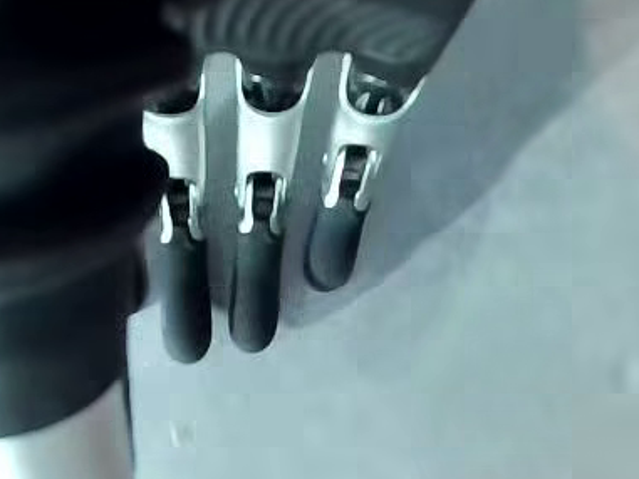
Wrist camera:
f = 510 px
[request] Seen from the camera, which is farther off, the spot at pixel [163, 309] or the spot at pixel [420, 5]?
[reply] the spot at pixel [163, 309]
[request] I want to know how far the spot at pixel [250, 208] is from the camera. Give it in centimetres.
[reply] 15.7 cm
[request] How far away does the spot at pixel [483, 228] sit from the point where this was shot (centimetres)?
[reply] 18.2 cm
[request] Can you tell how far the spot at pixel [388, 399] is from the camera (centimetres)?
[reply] 17.3 cm
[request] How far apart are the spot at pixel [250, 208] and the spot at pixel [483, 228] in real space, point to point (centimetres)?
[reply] 8.0 cm
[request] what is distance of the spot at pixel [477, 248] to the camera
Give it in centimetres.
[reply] 18.2 cm
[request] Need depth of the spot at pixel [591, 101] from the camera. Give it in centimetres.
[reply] 19.0 cm
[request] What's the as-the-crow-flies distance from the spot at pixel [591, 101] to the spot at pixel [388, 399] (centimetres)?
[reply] 12.1 cm
